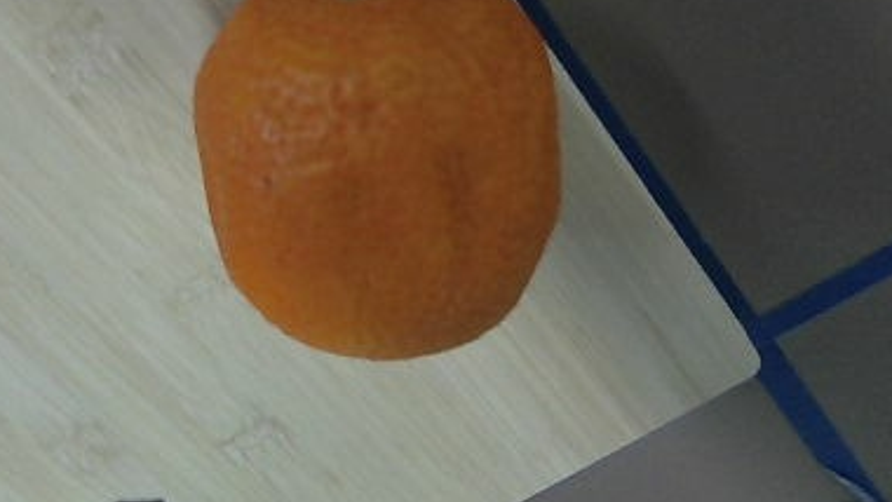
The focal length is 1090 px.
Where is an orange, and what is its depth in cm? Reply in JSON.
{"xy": [383, 160], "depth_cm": 18.5}
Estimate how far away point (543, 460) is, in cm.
30.3
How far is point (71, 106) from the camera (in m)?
0.24
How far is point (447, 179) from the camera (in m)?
0.19
